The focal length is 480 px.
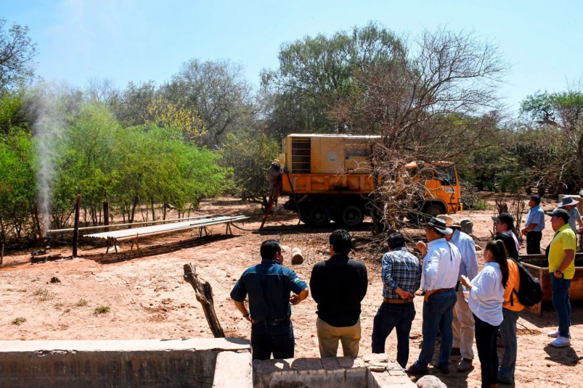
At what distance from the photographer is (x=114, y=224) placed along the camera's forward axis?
15477 mm

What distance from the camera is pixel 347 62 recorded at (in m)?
25.0

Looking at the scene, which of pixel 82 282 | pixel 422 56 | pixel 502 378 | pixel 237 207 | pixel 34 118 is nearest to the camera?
pixel 502 378

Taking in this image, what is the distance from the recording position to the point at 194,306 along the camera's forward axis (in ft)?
24.5

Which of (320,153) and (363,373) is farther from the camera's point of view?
(320,153)

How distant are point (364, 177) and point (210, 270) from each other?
6.51 meters

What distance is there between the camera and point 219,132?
36.9 meters

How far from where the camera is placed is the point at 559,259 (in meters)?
5.45

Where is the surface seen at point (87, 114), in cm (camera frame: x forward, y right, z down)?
(1468, -626, -243)

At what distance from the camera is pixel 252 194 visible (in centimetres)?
2006

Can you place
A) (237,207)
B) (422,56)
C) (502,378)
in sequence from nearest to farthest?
(502,378) → (422,56) → (237,207)

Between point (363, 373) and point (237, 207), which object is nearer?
point (363, 373)

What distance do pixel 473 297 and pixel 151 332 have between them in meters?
4.19

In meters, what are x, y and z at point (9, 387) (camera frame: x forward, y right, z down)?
(4.13, -2.43, 1.67)

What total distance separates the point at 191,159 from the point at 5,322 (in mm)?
9954

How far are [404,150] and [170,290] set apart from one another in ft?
22.6

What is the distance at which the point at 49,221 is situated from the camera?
13.0 meters

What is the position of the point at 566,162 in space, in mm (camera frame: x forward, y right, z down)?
(11586, 6652, -755)

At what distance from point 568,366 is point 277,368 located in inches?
131

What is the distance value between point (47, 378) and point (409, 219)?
8.94m

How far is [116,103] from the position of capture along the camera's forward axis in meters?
37.6

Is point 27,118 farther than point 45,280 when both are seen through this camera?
Yes

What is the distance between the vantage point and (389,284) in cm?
436
